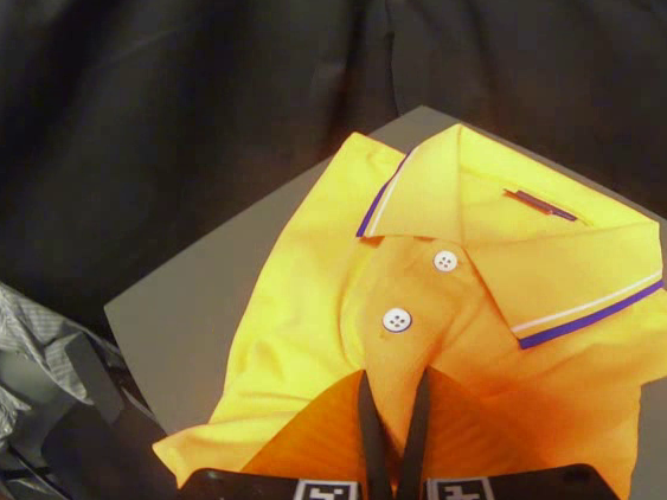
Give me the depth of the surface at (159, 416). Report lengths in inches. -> 7.5 inches
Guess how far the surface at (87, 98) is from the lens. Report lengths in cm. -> 46.4 centimeters
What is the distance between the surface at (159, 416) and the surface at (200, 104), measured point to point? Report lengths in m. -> 0.563 meters
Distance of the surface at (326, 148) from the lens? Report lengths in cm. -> 79.6 centimeters
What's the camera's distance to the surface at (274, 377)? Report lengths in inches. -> 6.7 inches
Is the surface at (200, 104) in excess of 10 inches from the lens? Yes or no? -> yes
